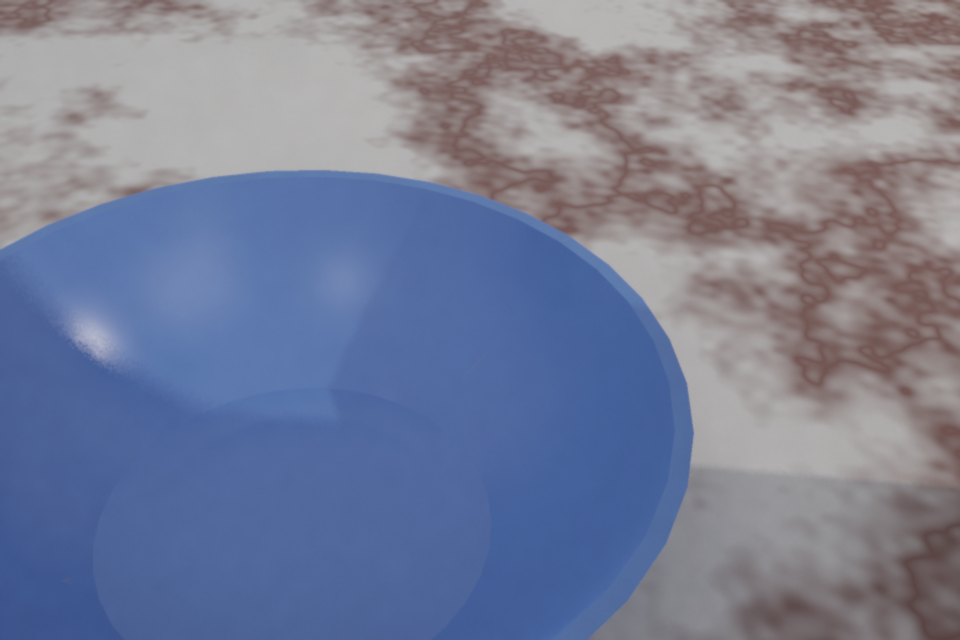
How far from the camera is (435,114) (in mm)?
327

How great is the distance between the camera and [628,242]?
0.893ft

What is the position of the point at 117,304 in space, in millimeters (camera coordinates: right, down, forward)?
(-74, -3, 205)

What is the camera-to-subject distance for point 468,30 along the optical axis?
0.381 metres

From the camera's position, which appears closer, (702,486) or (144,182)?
(702,486)

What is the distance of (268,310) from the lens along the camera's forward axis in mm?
218

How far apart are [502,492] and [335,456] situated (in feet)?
0.114

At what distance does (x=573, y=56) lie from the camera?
0.366 meters

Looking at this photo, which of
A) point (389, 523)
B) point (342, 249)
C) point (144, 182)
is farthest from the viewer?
point (144, 182)

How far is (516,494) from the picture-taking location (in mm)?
189

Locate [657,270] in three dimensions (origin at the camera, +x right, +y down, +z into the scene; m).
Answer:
(0.046, -0.013, 0.262)

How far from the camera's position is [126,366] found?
0.204m

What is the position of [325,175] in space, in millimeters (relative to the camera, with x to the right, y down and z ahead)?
(-33, -31, 216)

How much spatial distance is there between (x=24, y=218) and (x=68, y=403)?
98 mm

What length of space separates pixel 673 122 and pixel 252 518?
0.203m

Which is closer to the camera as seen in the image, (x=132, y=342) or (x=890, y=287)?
(x=132, y=342)

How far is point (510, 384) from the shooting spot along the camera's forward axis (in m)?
0.203

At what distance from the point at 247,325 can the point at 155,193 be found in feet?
0.109

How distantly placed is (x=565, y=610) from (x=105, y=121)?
236 mm

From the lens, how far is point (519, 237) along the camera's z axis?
0.205m

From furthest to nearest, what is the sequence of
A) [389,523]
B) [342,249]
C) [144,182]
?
[144,182] > [342,249] > [389,523]

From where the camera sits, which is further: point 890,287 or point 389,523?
point 890,287

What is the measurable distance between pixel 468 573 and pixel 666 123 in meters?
0.194
